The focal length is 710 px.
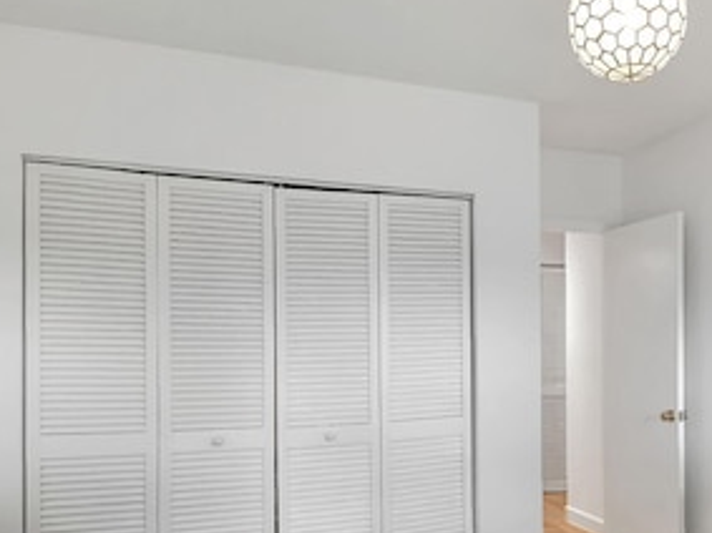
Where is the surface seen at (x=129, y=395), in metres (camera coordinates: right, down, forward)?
(-0.87, 0.54, 3.13)

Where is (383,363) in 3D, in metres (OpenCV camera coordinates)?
(0.15, 0.46, 3.33)

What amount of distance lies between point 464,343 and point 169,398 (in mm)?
1313

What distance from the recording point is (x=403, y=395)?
3.34m

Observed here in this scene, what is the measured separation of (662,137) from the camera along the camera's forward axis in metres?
4.04

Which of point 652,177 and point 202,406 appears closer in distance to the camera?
point 202,406

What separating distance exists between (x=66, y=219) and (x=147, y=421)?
2.79 ft

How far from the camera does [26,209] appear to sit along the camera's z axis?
3.15 metres

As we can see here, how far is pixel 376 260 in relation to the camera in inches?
133

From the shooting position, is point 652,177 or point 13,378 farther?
point 652,177

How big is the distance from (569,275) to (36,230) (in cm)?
345

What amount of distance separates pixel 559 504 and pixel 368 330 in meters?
3.35

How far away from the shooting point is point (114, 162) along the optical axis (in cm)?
320

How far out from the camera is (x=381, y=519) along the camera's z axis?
3.23 m

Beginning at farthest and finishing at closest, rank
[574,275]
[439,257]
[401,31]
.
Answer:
[574,275] → [439,257] → [401,31]

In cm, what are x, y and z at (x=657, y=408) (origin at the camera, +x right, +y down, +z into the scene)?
(172, 81, 374)

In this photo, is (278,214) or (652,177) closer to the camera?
(278,214)

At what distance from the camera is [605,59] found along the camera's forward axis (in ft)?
5.01

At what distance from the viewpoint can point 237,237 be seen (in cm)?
328

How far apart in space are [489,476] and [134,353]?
1.65m

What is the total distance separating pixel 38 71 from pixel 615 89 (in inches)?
95.5

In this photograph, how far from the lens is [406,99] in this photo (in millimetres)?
3477

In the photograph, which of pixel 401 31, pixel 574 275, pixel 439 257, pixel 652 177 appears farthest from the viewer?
pixel 574 275
